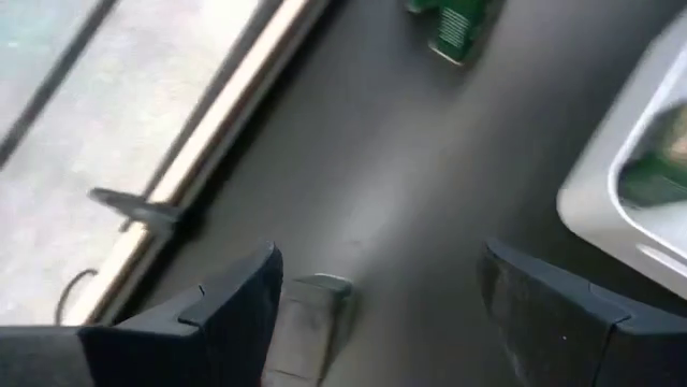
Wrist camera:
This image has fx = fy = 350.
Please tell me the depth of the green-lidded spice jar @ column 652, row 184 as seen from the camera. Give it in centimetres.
20.0
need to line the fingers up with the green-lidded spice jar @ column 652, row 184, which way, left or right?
right
